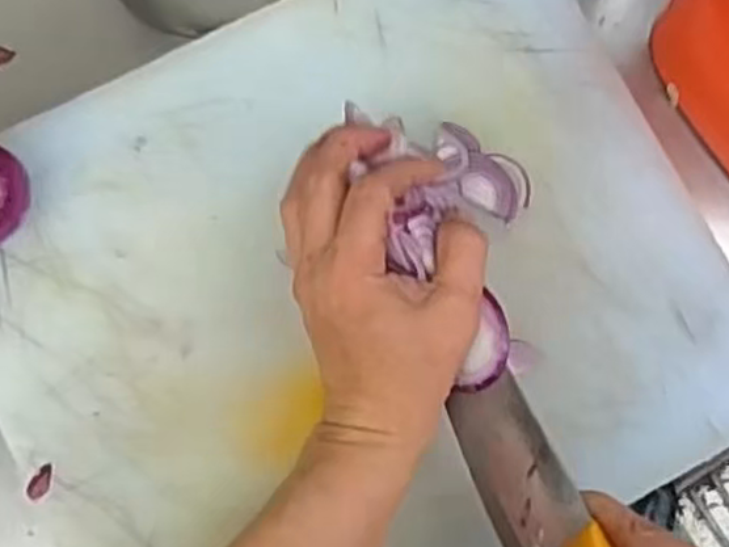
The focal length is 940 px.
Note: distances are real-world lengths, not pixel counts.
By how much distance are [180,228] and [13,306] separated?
0.10 m

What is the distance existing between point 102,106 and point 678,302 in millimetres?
342

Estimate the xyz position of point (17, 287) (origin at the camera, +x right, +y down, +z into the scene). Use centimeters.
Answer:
(-18.5, 0.7, 53.6)

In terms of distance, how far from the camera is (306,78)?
21.21 inches

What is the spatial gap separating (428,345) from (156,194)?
20.2 cm

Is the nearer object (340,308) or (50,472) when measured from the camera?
(340,308)

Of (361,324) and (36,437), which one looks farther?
(36,437)

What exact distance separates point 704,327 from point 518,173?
0.14 metres

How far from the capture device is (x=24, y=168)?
1.763ft

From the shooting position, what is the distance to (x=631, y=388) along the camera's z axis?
0.52 m

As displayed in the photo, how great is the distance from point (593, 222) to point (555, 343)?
7.3cm

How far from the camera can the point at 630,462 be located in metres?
0.51

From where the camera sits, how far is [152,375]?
0.53 metres

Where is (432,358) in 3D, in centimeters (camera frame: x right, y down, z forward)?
(3.1, 3.7, 41.4)

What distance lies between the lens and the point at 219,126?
54.1 cm

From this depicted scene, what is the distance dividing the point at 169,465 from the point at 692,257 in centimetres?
30.9

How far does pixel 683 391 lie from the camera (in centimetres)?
51.5

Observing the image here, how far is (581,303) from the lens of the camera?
521 millimetres

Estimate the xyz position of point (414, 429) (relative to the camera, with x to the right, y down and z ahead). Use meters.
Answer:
(0.023, 0.068, 0.416)

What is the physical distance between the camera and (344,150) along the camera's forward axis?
445 millimetres

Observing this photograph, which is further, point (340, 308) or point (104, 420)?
point (104, 420)
